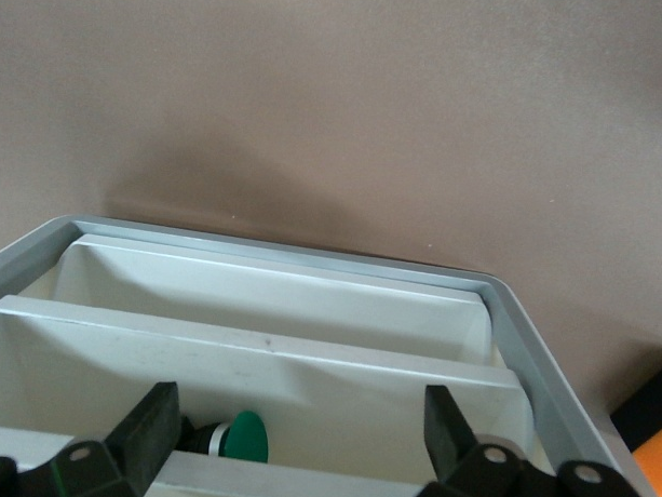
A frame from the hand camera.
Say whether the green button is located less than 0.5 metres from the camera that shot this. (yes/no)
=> yes
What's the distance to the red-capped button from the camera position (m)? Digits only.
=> not in the image
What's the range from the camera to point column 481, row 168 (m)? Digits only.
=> 0.238
